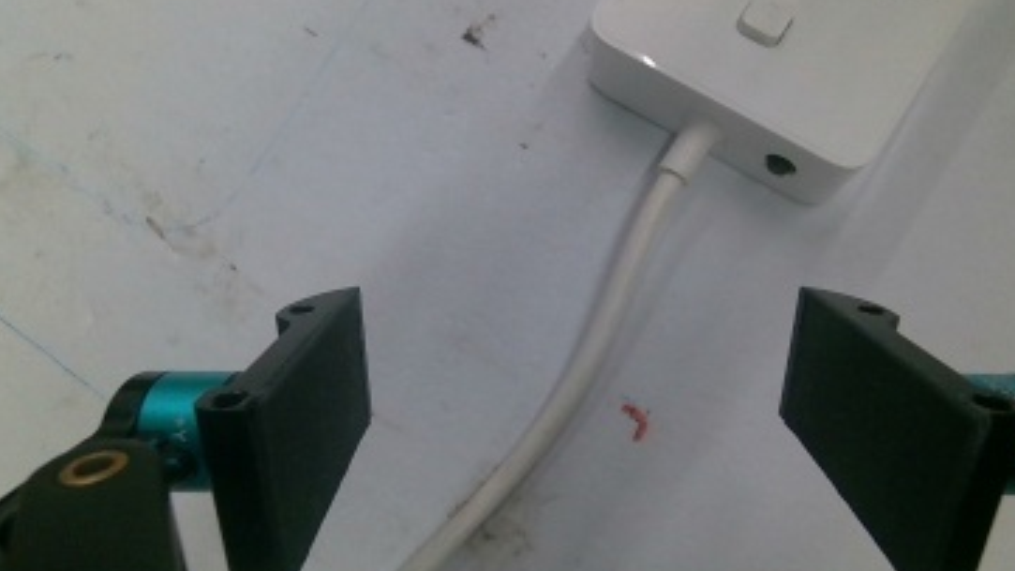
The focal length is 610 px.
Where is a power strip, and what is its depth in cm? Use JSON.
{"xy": [794, 60], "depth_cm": 16.1}
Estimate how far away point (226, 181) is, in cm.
20.8
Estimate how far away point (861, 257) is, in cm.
18.0
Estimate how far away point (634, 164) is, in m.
0.192
